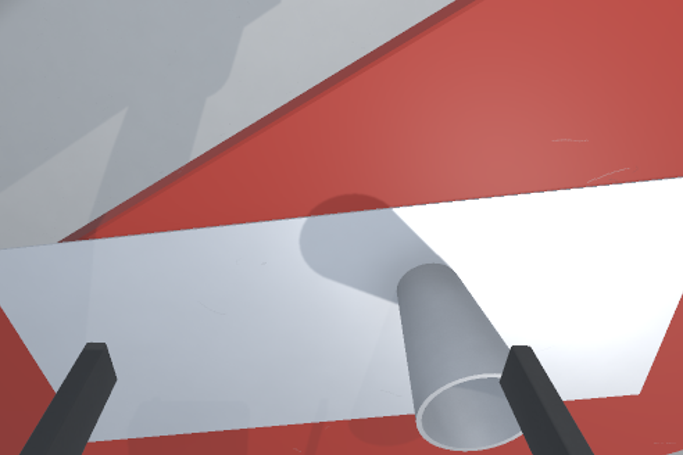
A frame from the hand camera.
Along the gripper's pointing direction, the cup lies ahead of the fingertips by 8.2 cm.
The end effector points straight at the spot at pixel (x=655, y=373) after shifting 31.3 cm right and 22.7 cm down.
Right now, the spot at pixel (x=424, y=217) is 19.6 cm from the gripper tips.
The approach-axis offset between the TCP and the spot at pixel (x=655, y=373) is 18.0 cm.
To line up with the cup, the gripper must shift right.
